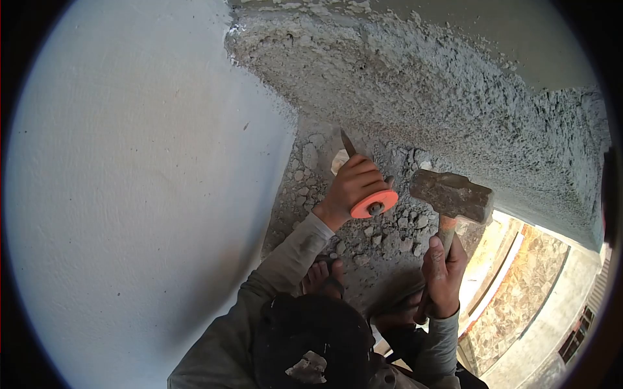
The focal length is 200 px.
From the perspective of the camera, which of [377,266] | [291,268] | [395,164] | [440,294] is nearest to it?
[440,294]

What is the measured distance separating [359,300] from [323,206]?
1.109 ft

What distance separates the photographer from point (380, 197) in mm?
276

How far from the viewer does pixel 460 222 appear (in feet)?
9.969

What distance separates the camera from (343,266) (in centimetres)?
49.4

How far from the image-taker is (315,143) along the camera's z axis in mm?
430

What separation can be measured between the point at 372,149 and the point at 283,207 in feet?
0.816

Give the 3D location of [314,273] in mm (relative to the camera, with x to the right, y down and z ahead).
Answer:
(8, 186, 467)

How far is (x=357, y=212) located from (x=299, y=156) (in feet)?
0.662

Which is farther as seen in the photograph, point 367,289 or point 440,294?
point 367,289

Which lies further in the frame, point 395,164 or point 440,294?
point 395,164

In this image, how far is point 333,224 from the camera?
348 mm

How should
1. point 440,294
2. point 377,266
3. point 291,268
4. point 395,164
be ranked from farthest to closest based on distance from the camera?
point 377,266, point 395,164, point 291,268, point 440,294

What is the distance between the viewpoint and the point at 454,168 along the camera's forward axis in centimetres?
40.7

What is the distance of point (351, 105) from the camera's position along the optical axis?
0.243m

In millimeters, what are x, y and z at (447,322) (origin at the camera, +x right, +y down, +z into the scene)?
(221, 203, 218)

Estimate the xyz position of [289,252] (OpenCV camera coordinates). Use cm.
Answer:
(-3.9, 9.9, 35.1)

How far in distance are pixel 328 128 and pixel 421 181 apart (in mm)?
252

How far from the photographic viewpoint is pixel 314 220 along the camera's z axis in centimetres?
34.7

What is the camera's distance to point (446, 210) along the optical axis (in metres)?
0.205

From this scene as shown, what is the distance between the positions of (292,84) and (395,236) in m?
0.400

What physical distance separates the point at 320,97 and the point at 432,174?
7.14 inches

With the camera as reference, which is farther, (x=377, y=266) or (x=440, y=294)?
(x=377, y=266)
